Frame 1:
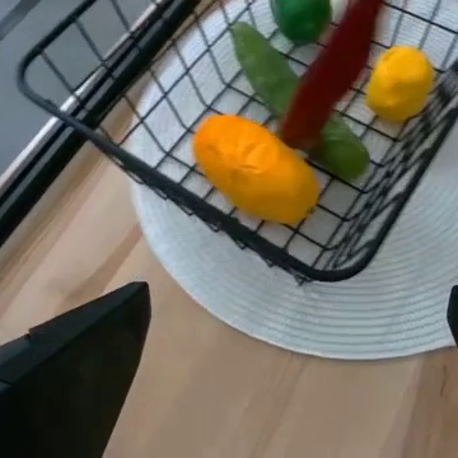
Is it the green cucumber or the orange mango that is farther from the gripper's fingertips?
the green cucumber
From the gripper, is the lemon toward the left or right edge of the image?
right
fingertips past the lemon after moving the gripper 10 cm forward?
nope
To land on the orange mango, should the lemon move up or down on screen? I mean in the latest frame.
down
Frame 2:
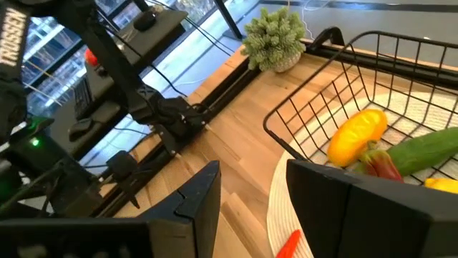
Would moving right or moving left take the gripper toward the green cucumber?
right
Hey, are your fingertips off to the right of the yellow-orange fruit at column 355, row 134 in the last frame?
nope
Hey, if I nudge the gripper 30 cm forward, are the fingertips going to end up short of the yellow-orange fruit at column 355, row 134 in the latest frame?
nope
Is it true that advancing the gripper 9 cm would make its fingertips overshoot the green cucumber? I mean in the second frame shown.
nope
